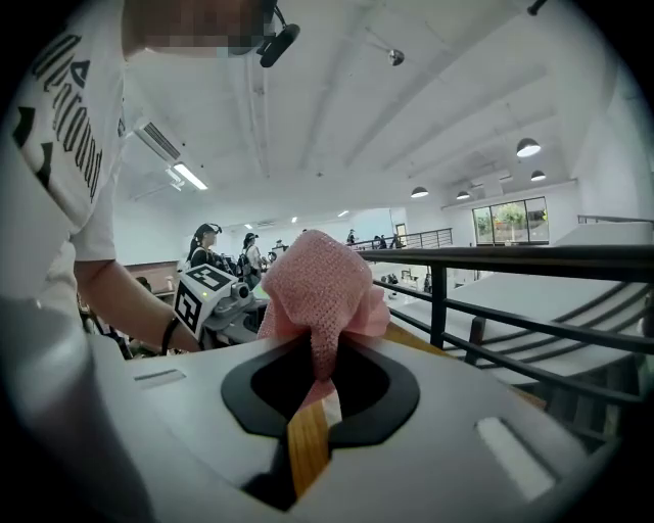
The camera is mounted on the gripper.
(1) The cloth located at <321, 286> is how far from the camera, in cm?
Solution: About 9.5 cm.
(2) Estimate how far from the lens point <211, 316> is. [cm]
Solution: Depth: 15.7 cm.
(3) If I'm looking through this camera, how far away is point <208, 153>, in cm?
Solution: Roughly 237.4 cm.
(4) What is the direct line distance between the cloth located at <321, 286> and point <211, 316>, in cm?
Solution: Just about 16.3 cm.
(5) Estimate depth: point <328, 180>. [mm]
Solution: The camera is 4343 mm from point <328, 180>.
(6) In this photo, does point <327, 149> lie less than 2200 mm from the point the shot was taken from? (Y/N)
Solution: N
